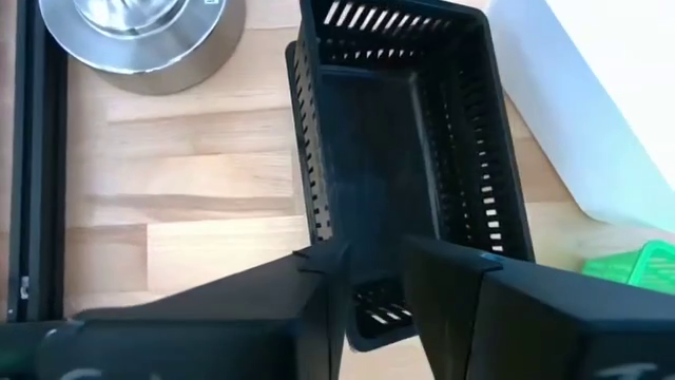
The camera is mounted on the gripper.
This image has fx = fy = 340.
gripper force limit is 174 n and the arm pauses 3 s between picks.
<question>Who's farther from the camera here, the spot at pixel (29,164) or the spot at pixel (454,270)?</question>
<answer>the spot at pixel (29,164)</answer>
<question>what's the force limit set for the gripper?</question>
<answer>the gripper force limit is 174 n.</answer>
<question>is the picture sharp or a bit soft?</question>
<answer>it's a bit soft, though the main things are still easy to make out.</answer>
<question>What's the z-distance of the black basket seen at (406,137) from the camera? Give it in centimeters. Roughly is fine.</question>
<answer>25 cm</answer>
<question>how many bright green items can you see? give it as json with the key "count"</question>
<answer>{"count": 1}</answer>
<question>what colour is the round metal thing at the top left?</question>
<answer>shiny silver</answer>
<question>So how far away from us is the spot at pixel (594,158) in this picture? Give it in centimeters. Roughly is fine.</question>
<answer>20 cm</answer>
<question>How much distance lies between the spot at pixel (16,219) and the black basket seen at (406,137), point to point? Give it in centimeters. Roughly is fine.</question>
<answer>27 cm</answer>
